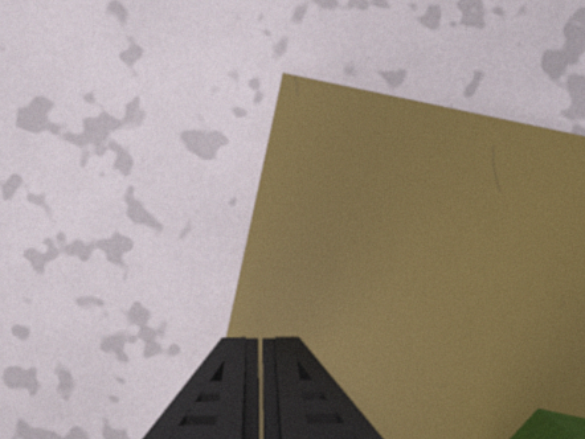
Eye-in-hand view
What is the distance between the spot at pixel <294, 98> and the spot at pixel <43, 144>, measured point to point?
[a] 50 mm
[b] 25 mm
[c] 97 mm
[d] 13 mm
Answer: [a]
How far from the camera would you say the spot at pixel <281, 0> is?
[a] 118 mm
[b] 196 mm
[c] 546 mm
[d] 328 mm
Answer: [a]
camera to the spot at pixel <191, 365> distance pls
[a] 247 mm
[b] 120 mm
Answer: [b]
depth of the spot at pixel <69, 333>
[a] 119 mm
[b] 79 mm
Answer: [a]
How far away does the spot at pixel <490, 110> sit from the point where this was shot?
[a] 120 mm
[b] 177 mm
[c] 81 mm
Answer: [a]
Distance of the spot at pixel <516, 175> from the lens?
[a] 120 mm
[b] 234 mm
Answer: [a]
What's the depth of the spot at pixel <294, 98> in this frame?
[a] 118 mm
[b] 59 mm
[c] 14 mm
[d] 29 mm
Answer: [a]
